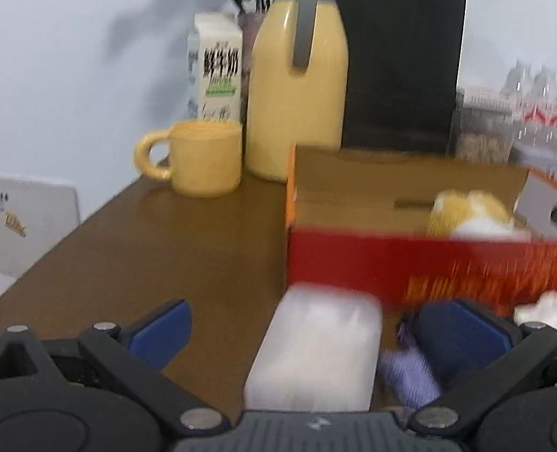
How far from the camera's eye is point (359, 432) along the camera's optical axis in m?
0.057

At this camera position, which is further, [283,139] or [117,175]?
[117,175]

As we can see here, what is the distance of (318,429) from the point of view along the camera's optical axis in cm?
5.9

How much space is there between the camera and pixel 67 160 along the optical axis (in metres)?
0.891

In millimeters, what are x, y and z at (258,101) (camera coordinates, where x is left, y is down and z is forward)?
(29, -167, 528)

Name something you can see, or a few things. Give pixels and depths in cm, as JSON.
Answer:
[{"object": "brown table", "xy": [160, 241], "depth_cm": 38.6}, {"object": "pale translucent case", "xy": [317, 353], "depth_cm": 20.7}]

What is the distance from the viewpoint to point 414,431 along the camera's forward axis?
0.190 ft

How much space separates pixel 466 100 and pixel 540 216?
22.8cm

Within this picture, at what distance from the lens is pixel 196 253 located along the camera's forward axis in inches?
14.54

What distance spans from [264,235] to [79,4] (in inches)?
29.11

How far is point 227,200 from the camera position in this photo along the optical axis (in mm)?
484

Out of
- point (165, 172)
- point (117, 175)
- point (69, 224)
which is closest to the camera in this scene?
point (165, 172)

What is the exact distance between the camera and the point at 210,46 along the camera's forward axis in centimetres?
56.7

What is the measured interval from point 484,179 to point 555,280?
0.741 feet

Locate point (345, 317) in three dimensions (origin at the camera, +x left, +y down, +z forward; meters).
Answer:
(-0.039, 0.054, 0.231)

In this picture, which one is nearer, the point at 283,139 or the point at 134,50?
the point at 283,139

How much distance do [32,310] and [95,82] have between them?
687mm

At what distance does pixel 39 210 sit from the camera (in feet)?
3.134
